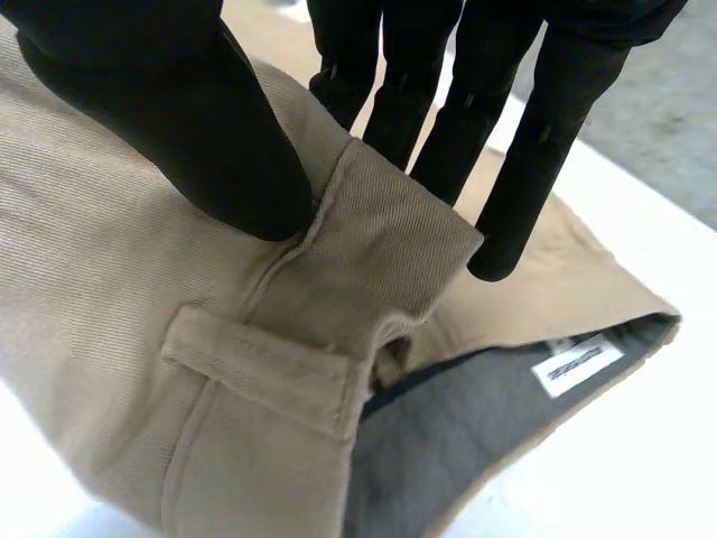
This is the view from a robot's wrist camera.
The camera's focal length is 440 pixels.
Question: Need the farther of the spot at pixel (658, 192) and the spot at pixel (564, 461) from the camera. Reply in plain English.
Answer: The spot at pixel (658, 192) is farther.

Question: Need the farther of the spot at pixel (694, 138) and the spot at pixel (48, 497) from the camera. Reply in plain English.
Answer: The spot at pixel (694, 138) is farther.

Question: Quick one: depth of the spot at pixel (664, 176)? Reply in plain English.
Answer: It's roughly 55.8cm from the lens.

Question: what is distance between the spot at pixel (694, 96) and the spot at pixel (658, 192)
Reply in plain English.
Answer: 11.6cm

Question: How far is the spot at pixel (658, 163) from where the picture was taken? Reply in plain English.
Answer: 55.9cm or so.

